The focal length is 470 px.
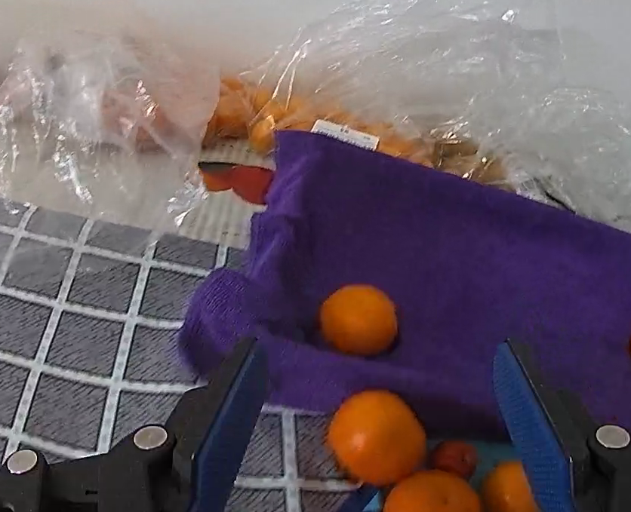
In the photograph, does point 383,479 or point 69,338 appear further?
point 69,338

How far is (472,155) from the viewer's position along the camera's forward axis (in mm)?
397

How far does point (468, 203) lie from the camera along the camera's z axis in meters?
0.35

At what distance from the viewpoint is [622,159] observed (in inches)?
16.05

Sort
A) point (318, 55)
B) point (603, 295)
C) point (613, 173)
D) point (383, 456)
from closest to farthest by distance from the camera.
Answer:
1. point (383, 456)
2. point (603, 295)
3. point (318, 55)
4. point (613, 173)

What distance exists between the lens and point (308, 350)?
0.647 feet

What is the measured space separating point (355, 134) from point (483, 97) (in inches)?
5.65

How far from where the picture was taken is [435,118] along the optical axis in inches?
16.27

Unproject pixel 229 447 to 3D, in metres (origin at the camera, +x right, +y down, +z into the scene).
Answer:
(-0.018, 0.038, 0.085)

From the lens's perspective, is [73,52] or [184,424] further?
[73,52]

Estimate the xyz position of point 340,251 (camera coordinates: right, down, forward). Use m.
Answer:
(0.016, -0.003, 0.300)

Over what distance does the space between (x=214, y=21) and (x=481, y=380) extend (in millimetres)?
393

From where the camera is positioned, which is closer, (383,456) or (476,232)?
(383,456)

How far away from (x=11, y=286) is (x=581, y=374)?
347mm

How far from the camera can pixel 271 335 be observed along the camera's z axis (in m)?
0.20

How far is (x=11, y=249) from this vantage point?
9.06 inches

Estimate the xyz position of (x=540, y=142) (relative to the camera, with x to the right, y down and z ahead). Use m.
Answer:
(0.219, -0.111, 0.409)

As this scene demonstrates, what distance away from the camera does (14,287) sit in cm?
21.8

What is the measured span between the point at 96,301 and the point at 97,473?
0.580 ft

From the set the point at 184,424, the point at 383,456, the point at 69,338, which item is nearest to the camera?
the point at 184,424

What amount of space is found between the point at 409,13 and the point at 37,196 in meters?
0.32

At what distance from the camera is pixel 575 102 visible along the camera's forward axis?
389 millimetres

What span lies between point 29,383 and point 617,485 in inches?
8.89
